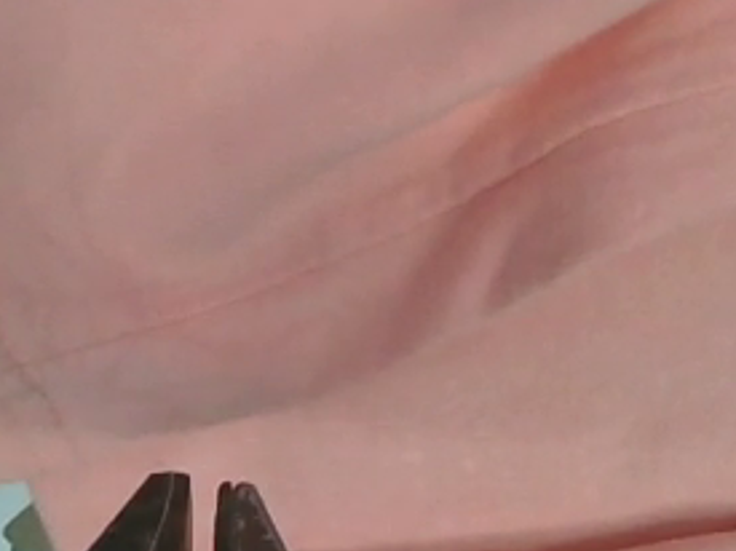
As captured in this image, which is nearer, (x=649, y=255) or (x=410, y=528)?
(x=649, y=255)

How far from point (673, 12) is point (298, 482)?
0.096 m

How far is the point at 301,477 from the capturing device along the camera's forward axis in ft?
0.594

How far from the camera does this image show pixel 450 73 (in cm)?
14.8

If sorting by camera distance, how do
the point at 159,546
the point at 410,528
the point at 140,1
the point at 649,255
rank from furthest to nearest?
1. the point at 410,528
2. the point at 649,255
3. the point at 140,1
4. the point at 159,546

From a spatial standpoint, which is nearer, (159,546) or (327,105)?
(159,546)

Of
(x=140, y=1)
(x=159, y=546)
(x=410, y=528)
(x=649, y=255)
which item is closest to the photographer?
(x=159, y=546)

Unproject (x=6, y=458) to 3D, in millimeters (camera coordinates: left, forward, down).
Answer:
(64, 177, 32)

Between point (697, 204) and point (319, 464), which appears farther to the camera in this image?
point (319, 464)

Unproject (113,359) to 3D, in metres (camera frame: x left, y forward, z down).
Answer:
(0.042, 0.167, 0.014)

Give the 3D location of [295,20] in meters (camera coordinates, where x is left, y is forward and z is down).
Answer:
(0.010, 0.145, -0.035)

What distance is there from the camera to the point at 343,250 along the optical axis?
6.40 inches

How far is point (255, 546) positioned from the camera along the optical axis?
109mm

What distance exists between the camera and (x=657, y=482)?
184 millimetres

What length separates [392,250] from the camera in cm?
16.3

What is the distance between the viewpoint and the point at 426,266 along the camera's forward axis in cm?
16.3

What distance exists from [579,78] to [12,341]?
0.096 m

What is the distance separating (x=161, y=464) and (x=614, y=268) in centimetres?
8.2

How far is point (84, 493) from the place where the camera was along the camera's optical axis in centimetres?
18.1

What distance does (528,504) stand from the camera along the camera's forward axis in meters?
0.185

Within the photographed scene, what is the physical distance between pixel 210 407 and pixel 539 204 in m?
0.063
